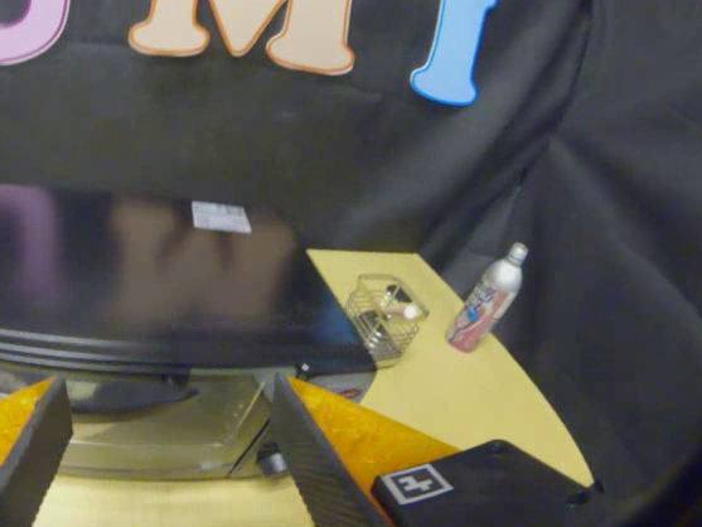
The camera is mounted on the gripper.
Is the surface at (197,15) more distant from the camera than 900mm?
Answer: No.
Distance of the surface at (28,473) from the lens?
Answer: Seen from the camera, the surface at (28,473) lies at a depth of 6.9cm.
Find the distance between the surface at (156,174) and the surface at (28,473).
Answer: The surface at (156,174) and the surface at (28,473) sit about 62.1cm from each other.
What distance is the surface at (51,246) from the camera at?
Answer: The estimated depth of the surface at (51,246) from the camera is 21.0cm.
